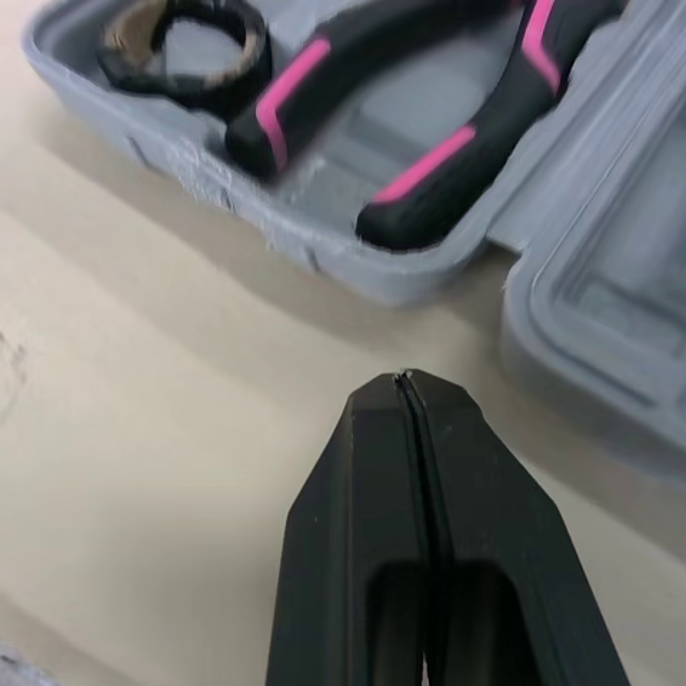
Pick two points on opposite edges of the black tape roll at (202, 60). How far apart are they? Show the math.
True size ≈ 4.0 cm
Edges: (99, 60), (270, 60)
Apparent size = 270 − 99 = 171 px
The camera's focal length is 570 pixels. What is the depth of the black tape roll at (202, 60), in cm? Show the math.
Depth = focal length × true size / apparent size = 570 × 4.0 / 171 = 13.3 cm
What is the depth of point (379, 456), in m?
0.069
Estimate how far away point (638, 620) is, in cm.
8.6
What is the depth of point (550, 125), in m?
0.113
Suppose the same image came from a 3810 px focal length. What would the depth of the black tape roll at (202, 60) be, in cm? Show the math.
Depth = focal length × true size / apparent size = 3810 × 4.0 / 171 = 89.1 cm
